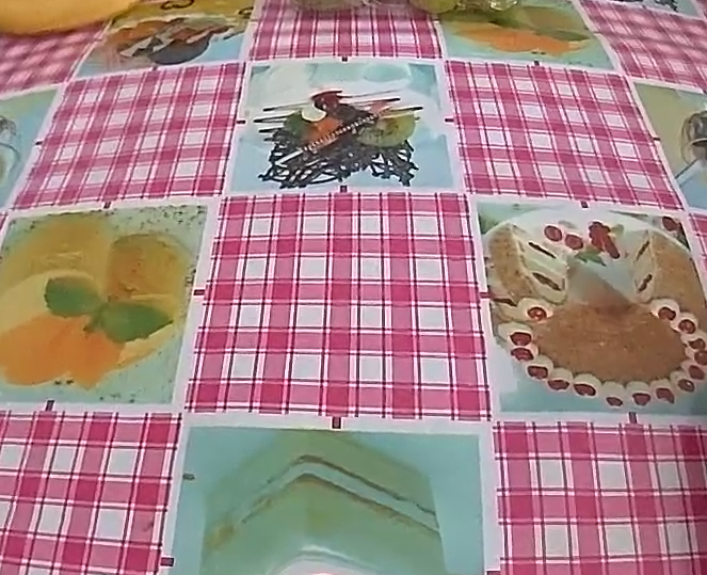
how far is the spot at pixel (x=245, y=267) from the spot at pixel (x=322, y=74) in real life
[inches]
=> I'd say 6.1 inches.
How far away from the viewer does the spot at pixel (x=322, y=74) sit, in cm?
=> Close to 38.7 centimeters.
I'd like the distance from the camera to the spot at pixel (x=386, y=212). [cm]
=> Roughly 31.4 centimeters.
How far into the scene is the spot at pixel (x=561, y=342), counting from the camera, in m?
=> Approximately 0.270 meters.
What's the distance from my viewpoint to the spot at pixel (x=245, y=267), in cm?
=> Roughly 29.6 centimeters.
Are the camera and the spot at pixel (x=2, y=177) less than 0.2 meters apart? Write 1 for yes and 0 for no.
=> 0
